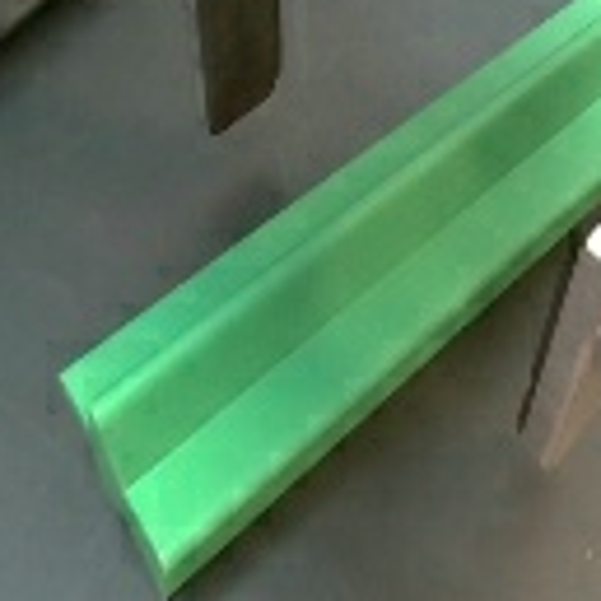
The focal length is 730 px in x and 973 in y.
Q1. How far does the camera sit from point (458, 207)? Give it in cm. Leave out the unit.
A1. 14.4

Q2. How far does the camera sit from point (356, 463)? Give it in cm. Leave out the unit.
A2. 14.2

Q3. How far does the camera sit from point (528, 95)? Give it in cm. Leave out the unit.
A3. 14.9

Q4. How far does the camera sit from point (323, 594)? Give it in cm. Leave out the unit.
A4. 12.9

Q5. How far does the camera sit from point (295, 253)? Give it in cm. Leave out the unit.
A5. 12.7

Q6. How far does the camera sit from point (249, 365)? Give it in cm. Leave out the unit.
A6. 12.4

